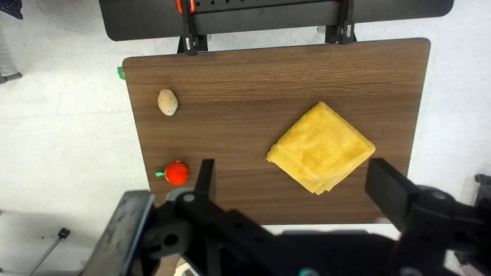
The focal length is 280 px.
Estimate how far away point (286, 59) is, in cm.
56.5
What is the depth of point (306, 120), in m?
0.594
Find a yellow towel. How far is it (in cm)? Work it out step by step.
Position in the image: (321, 150)
Edges: (294, 178), (348, 123)
Size in pixels = √((348 - 294)² + (178 - 123)²) = 77 px
Physical size ≈ 17.2 cm
Depth = focal length × physical size / size in pixels = 280 × 17.2 / 77 = 62.5 cm
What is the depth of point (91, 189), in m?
1.555
